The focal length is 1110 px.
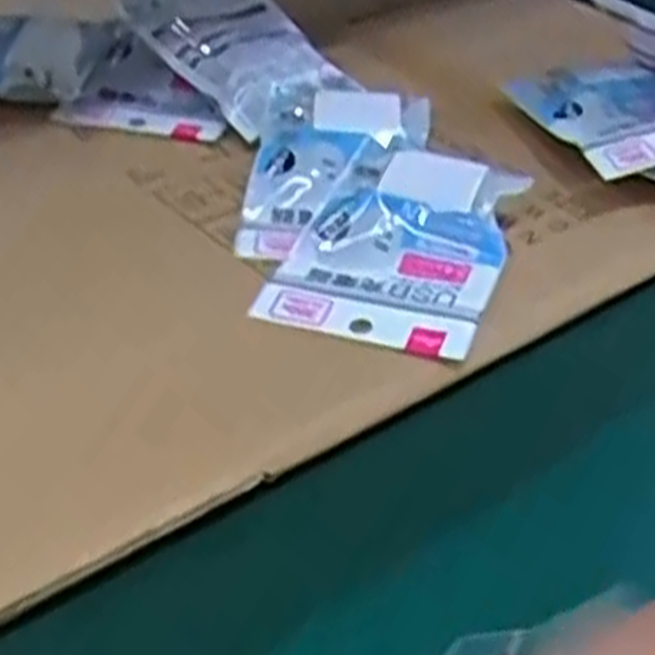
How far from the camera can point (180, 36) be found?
25.38 inches

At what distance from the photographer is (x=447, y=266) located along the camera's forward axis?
1.661 feet

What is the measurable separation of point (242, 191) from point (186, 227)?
1.45 inches

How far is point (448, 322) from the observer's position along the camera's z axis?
1.558ft

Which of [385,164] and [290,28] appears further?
[290,28]

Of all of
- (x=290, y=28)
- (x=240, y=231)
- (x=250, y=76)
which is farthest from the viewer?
(x=290, y=28)

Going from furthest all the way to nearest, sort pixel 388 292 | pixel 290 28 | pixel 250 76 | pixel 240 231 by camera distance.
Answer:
pixel 290 28, pixel 250 76, pixel 240 231, pixel 388 292

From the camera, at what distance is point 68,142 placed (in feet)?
2.049

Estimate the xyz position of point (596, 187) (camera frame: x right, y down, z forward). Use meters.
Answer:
(0.139, -0.072, 0.571)

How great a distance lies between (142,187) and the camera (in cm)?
58.6

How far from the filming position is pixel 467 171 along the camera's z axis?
536 mm

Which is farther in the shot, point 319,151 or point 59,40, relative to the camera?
point 59,40

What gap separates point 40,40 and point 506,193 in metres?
0.296

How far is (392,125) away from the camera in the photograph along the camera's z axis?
1.921 ft

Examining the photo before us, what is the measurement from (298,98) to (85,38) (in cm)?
15.0

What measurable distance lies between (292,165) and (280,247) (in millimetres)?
59

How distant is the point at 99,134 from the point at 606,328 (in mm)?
296

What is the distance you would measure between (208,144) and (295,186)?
7.8 centimetres

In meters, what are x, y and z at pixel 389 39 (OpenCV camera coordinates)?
(0.044, -0.199, 0.786)

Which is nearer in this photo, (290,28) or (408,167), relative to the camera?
(408,167)

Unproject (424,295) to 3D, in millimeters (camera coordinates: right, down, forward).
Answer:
(43, -14, 491)

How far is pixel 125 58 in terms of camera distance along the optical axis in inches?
26.77

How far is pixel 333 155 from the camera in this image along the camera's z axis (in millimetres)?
570
